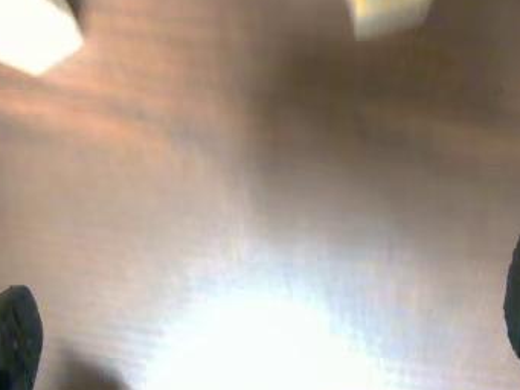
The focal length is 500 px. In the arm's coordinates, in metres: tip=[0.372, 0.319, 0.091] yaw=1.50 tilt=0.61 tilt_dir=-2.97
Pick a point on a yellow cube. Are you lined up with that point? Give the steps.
Yellow cube: at (12, 2)
Going straight down, the gripper lands at: (305, 273)
Offset right in the image: about -0.111 m
Offset up in the image: about 0.102 m
Image right, in the arm's axes = (cos(yaw), sin(yaw)) = (cos(1.50), sin(1.50)) = (0.071, 0.997)
Image up, in the arm's axes = (-sin(yaw), cos(yaw)) = (-0.997, 0.071)
Move = offset right * image right + offset up * image up = -0.111 * (0.071, 0.997) + 0.102 * (-0.997, 0.071) = (-0.110, -0.103) m
New position = tip + move = (0.372, 0.319) + (-0.110, -0.103) = (0.262, 0.216) m
Length of the move = sqrt((-0.110)^2 + (-0.103)^2) = 0.151 m
Lined up (within 0.02 m)? 0.151 >= 0.02, so no
